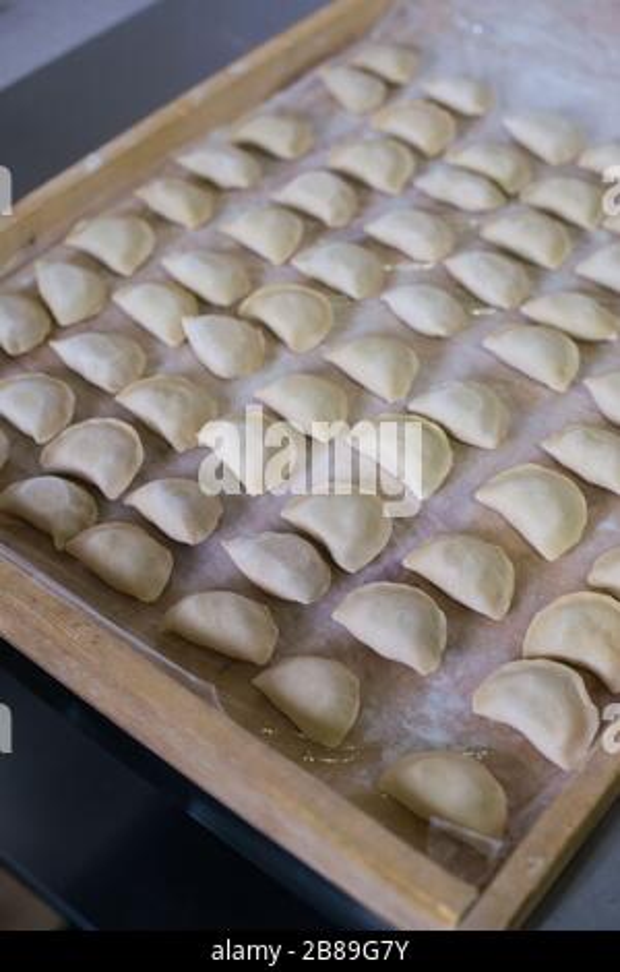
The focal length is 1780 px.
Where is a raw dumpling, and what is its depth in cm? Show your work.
Location: (542, 708)
Opposite edges: (488, 677), (592, 739)
Span in pixels = √((592 − 488)² + (739 − 677)²) = 121 px
True span ≈ 6.3 cm
Depth = focal length × true span / span in pixels = 1780 × 6.3 / 121 = 92.7 cm
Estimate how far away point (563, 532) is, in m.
1.03
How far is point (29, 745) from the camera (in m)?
0.94
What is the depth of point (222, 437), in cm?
107.9
